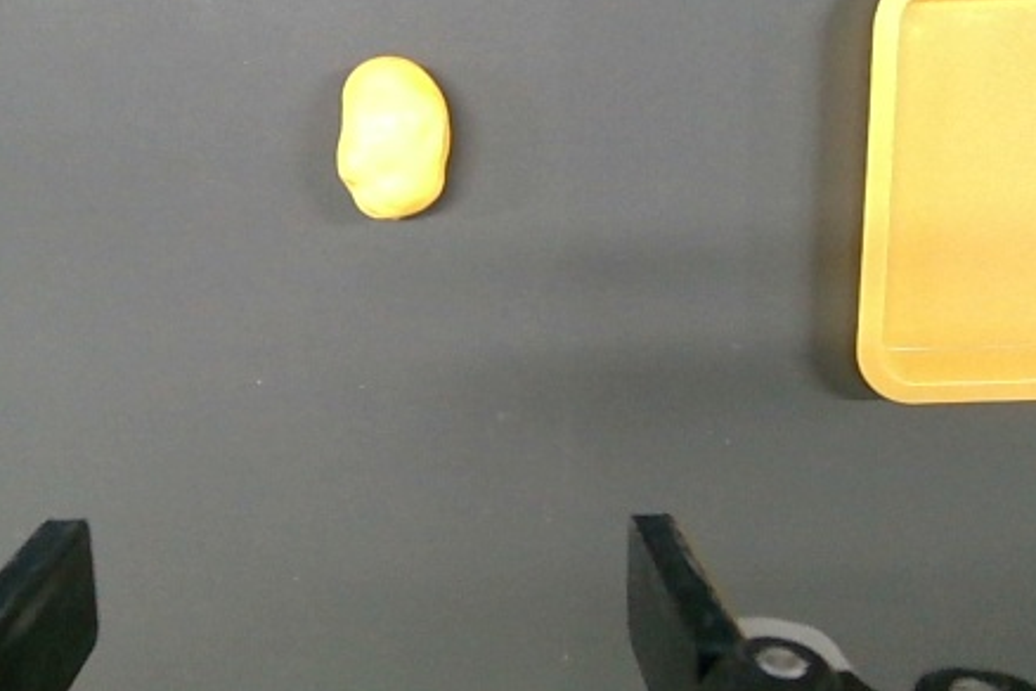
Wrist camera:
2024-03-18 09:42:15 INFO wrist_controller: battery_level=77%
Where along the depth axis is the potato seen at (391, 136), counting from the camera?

0.52 m

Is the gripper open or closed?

The gripper is open.

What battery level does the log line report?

The log line reports a battery level of 77%.

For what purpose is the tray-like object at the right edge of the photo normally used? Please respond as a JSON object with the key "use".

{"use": "holding or carrying items"}

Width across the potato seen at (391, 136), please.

0.07 m

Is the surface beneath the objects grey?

Yes, the surface is grey.

